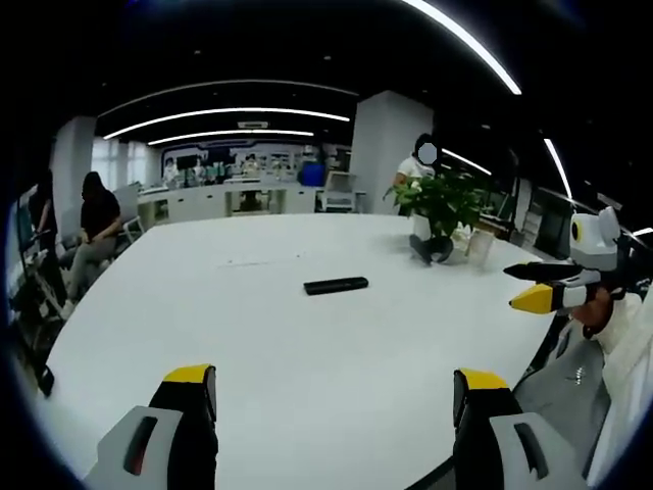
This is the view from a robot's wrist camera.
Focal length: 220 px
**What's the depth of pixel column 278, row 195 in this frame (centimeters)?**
276.7 centimeters

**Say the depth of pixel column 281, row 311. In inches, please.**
15.1 inches

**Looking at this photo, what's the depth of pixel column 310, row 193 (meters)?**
2.590 meters

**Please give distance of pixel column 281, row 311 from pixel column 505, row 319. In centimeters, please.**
51.4 centimeters

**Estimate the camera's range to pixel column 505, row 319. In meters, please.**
0.394 meters

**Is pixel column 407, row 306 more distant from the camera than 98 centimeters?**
no

